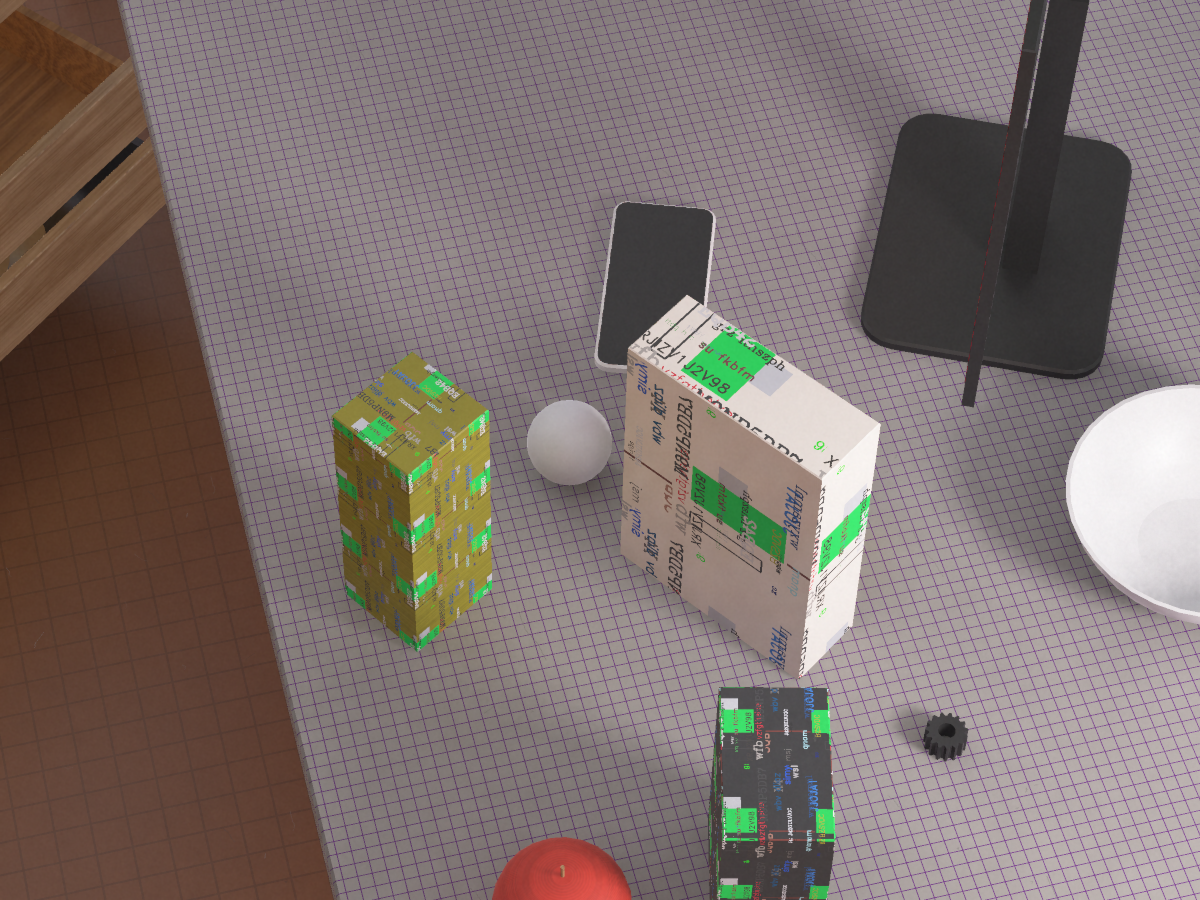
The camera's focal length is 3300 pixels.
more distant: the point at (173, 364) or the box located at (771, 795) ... point at (173, 364)
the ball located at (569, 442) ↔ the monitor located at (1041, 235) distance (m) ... 0.37
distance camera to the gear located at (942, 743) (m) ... 2.08
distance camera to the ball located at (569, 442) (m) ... 2.17
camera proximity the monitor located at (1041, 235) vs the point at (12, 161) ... monitor located at (1041, 235)
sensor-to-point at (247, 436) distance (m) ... 2.23
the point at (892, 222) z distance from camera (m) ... 2.34
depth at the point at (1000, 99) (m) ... 2.43
